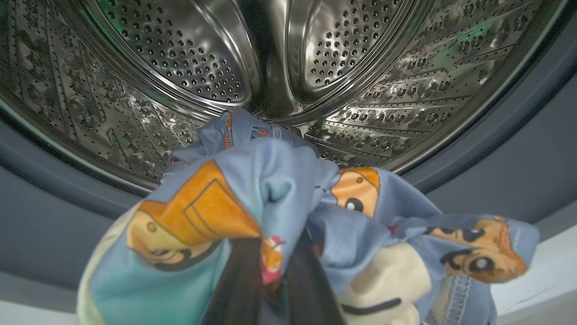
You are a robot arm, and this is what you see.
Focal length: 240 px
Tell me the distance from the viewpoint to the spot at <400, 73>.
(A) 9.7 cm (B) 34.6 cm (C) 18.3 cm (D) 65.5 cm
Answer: B
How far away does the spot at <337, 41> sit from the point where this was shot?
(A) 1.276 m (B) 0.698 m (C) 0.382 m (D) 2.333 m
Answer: C
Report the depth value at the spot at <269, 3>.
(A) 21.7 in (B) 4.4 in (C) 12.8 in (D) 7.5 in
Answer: C
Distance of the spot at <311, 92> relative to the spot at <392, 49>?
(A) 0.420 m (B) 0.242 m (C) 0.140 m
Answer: C
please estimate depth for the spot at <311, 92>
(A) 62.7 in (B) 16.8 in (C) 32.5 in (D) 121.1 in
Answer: B
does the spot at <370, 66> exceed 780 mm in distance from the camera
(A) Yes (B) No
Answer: B
